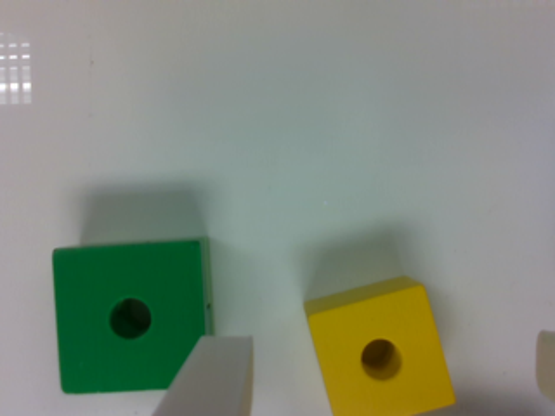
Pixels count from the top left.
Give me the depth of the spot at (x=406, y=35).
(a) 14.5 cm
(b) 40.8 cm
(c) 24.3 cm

(c)

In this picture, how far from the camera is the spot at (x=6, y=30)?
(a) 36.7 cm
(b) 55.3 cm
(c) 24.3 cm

(c)

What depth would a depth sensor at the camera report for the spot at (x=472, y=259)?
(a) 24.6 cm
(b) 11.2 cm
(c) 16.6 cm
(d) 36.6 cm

(a)

